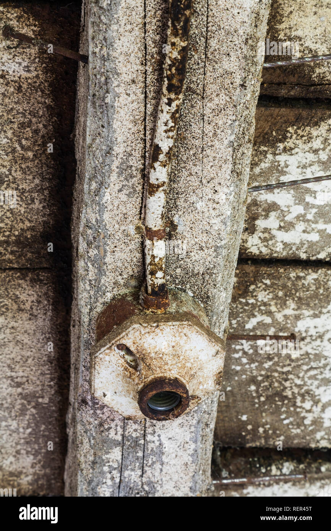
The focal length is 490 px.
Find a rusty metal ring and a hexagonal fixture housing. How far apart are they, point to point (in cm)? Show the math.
Rusty metal ring: at (160, 389), depth ≈ 39.7 cm
Hexagonal fixture housing: at (154, 357), depth ≈ 40.1 cm
Difference in the image plane ≈ 2.5 cm
Depth difference = 40.1 - 39.7 = 0.4 cm
Straight-line distance = sqrt(difference in the image plane^2 + depth difference^2) = sqrt(2.5^2 + 0.4^2) = 2.5 cm
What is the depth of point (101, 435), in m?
0.499
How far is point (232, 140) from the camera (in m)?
0.396
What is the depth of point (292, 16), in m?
0.459
